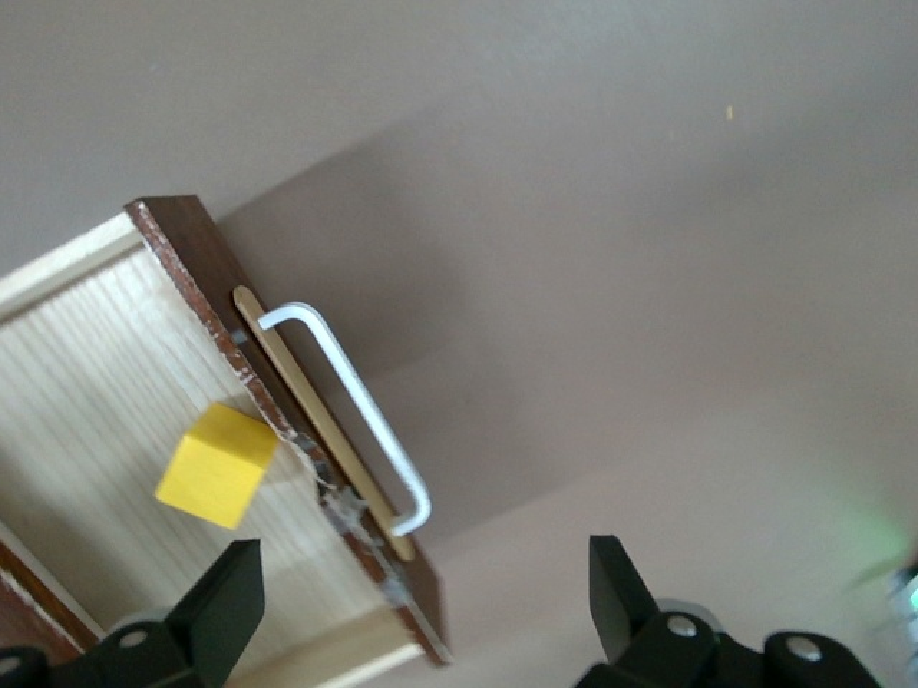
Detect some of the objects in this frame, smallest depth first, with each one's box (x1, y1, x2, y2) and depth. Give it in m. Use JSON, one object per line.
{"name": "yellow cube", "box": [155, 404, 278, 529], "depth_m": 0.315}
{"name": "wooden drawer", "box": [0, 196, 449, 687], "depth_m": 0.338}

